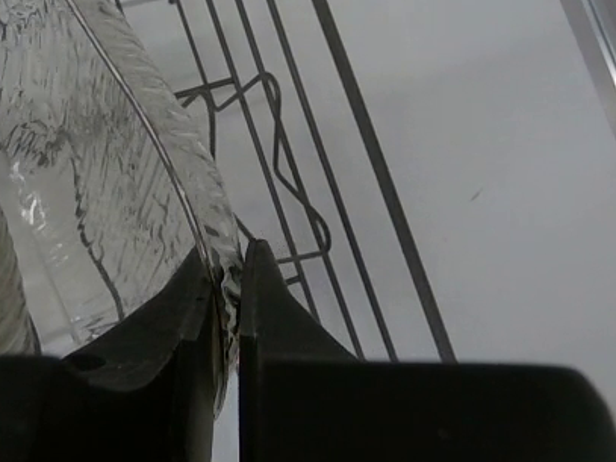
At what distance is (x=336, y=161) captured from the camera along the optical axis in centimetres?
34.2

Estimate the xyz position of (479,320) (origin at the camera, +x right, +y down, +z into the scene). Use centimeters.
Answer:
(9.9, 5.2, 36.3)

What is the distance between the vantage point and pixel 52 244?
22.6 centimetres

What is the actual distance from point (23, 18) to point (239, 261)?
4.46 inches

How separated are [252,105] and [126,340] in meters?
0.26

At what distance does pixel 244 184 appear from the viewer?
324mm

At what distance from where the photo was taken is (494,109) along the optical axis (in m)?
0.38

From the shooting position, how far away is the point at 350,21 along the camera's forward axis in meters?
0.35

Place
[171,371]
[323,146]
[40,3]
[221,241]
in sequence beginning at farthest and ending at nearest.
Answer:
1. [323,146]
2. [40,3]
3. [221,241]
4. [171,371]

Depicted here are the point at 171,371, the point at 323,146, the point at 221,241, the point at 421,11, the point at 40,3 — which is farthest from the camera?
the point at 421,11

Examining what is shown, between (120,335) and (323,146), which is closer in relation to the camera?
(120,335)

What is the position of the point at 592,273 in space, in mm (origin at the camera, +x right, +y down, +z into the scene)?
(177, 25, 388)

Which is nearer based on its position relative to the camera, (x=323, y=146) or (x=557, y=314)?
(x=323, y=146)

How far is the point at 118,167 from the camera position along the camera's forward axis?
0.572 feet

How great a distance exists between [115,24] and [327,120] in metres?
0.21

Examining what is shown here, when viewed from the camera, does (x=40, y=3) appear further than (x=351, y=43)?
No

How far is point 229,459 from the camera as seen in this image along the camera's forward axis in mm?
55

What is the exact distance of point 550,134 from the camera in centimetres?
38.6

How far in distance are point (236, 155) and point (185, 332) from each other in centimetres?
24.5

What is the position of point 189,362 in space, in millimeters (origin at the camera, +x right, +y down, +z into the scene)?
(-15, 16, 74)

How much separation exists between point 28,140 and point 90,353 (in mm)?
159

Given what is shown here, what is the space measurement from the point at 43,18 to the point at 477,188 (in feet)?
0.90

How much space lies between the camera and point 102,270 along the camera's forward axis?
8.12 inches
